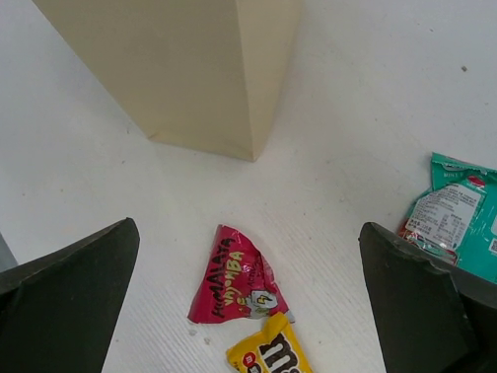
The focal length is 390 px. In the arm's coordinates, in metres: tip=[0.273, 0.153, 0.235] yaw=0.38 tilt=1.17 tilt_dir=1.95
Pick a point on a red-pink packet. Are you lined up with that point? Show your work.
Red-pink packet: at (239, 287)
Where the gripper would land, going straight down: (255, 268)
Offset right in the picture ≈ -0.014 m
Offset up in the picture ≈ -0.016 m
Picture right, in the arm's axes = (cos(yaw), sin(yaw)) = (cos(0.38), sin(0.38)) = (0.929, 0.371)
Picture up, in the arm's axes = (-sin(yaw), cos(yaw)) = (-0.371, 0.929)
Move = offset right · picture right + offset up · picture up = -0.014 · (0.929, 0.371) + (-0.016) · (-0.371, 0.929) = (-0.007, -0.020) m
Target = tip + move = (0.273, 0.153) + (-0.007, -0.020) = (0.266, 0.133) m
Distance to move = √((-0.007)² + (-0.020)²) = 0.021 m
Lined up (within 0.02 m)? 0.021 ≥ 0.02, so no
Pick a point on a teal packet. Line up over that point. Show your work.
Teal packet: at (493, 223)
Where the gripper would land, going straight down: (255, 268)
Offset right in the picture ≈ 0.213 m
Offset up in the picture ≈ 0.042 m
Picture right, in the arm's axes = (cos(yaw), sin(yaw)) = (cos(0.38), sin(0.38)) = (0.929, 0.371)
Picture up, in the arm's axes = (-sin(yaw), cos(yaw)) = (-0.371, 0.929)
Move = offset right · picture right + offset up · picture up = 0.213 · (0.929, 0.371) + 0.042 · (-0.371, 0.929) = (0.182, 0.118) m
Target = tip + move = (0.273, 0.153) + (0.182, 0.118) = (0.455, 0.271) m
Distance to move = √(0.182² + 0.118²) = 0.217 m
Already lined up (within 0.02 m)? 0.217 ≥ 0.02, so no
